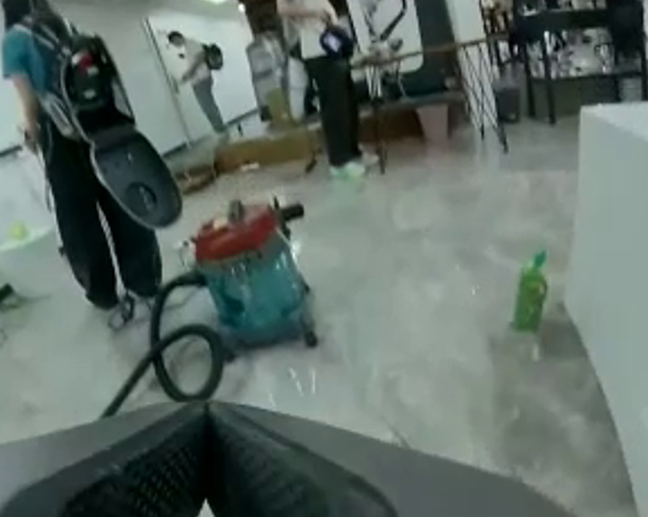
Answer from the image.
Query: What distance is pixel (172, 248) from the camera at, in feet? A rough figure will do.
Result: 7
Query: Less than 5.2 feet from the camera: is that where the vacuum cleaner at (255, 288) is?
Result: yes
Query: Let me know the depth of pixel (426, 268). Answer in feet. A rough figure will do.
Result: 5
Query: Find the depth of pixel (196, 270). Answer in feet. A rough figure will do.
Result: 4
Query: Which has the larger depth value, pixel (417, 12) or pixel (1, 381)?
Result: pixel (417, 12)
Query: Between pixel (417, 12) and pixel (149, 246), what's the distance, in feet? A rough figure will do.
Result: 10
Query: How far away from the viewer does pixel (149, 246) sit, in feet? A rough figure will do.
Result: 5
